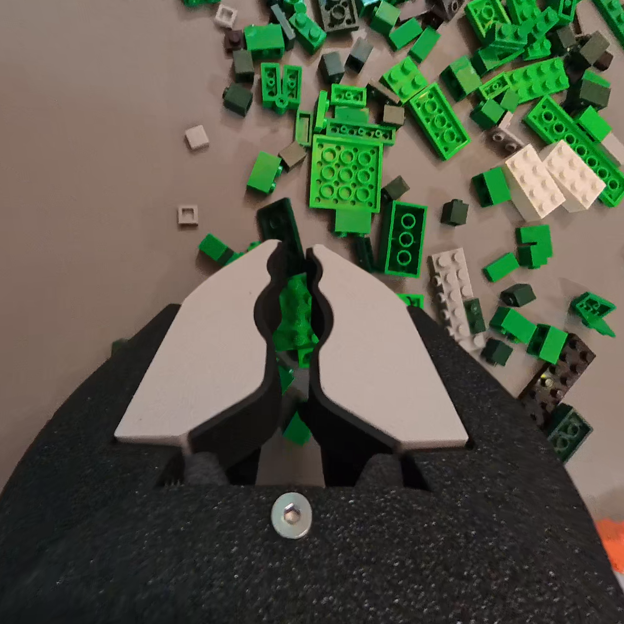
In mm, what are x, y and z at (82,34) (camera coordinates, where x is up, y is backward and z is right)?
(115, -128, -95)

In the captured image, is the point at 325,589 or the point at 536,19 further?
the point at 536,19

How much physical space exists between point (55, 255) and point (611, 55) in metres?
0.28

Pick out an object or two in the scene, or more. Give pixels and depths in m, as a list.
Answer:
- bright green studded plate (294, 312): 0.148 m
- dark green plate (278, 222): 0.148 m

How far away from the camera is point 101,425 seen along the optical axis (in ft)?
0.21

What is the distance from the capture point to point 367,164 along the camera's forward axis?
0.15m

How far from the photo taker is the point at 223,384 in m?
0.07

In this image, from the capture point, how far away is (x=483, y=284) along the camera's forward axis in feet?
0.57

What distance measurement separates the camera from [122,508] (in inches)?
2.05

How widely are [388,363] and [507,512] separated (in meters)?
0.03

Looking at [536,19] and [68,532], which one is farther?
[536,19]

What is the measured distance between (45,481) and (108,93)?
146 mm

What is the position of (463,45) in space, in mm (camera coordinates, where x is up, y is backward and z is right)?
(131, -160, 73)

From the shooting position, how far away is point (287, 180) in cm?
15.0

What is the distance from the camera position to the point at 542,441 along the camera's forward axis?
0.224 feet

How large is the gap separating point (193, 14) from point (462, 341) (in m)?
0.19

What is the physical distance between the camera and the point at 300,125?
0.15m

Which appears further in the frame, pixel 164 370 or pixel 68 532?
pixel 164 370
